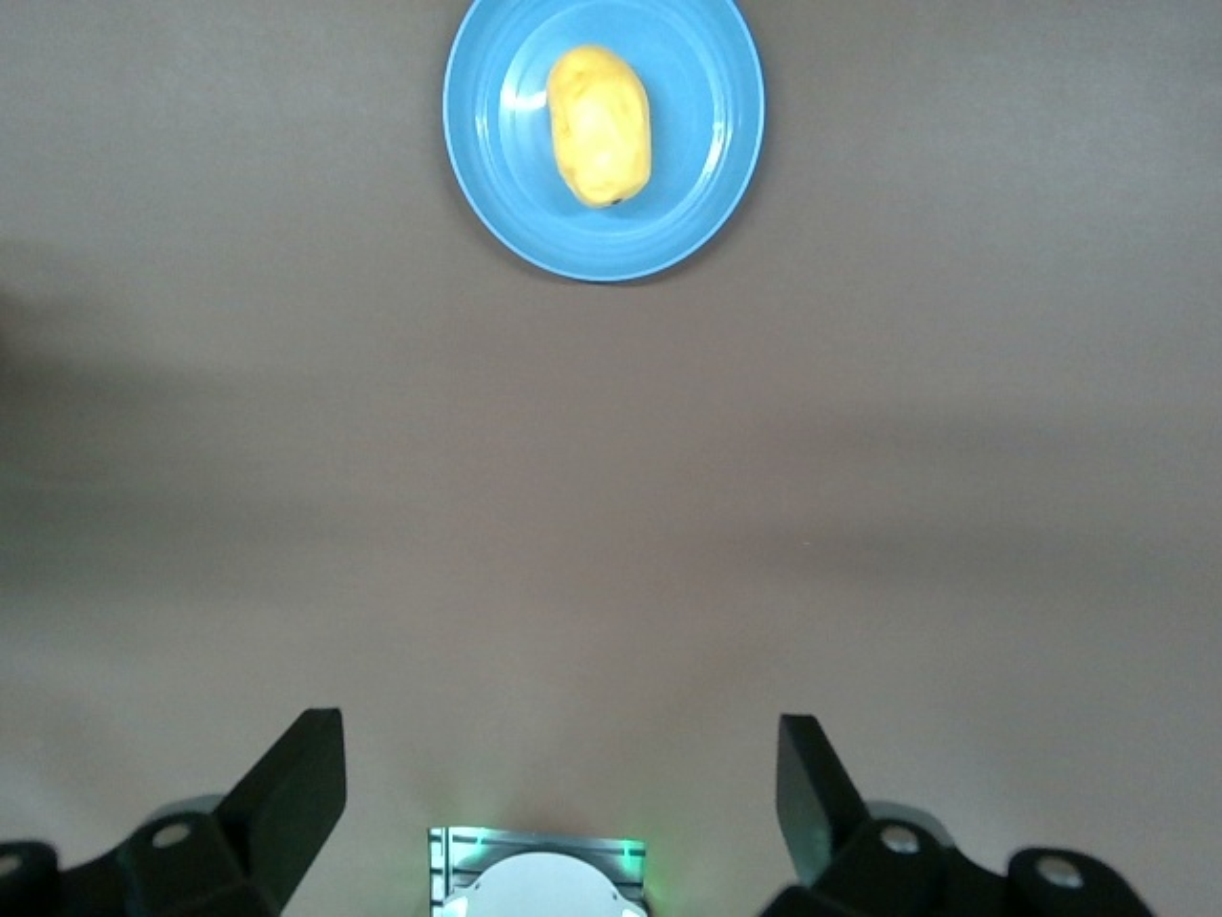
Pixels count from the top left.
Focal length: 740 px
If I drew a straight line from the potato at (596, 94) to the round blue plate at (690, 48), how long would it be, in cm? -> Best guess: 7.8 cm.
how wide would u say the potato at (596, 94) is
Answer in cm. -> Somewhere near 5.7 cm.
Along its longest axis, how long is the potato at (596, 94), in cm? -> My estimate is 8.9 cm.
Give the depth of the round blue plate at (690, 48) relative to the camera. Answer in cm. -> The round blue plate at (690, 48) sits about 45.6 cm away.
